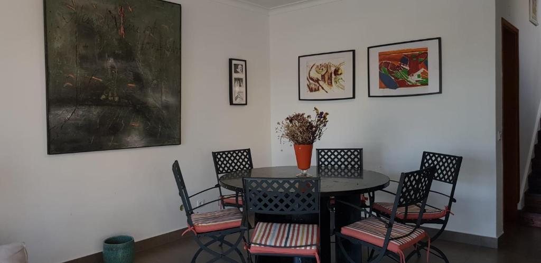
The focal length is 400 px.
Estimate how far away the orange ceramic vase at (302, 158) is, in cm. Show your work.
Edges: (303, 144), (303, 170)
Actual span ≈ 22.4 cm
Apparent span = 170 − 144 = 26 px
Distance from the camera = focal length × actual span / apparent span = 400 × 22.4 / 26 = 344.6 cm
